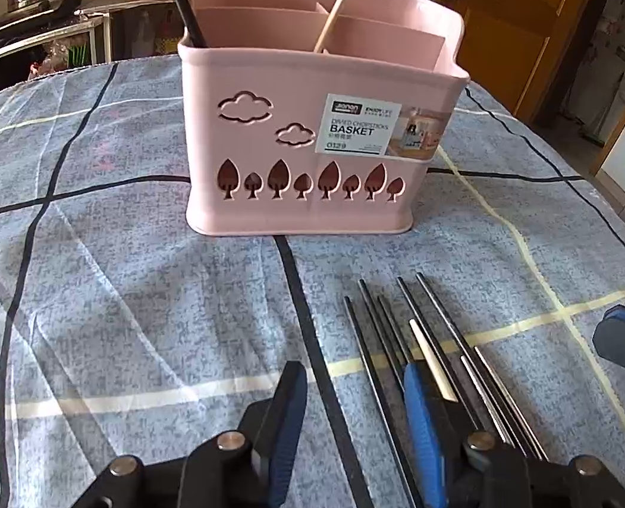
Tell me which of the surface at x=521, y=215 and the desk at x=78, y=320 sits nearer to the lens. the desk at x=78, y=320
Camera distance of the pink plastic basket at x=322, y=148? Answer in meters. approximately 0.185 meters
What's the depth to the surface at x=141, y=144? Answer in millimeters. approximately 262 millimeters
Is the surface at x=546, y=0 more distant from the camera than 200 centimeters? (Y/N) N
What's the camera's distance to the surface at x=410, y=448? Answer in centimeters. approximately 13.6 centimeters
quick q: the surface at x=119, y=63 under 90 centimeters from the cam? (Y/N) Y
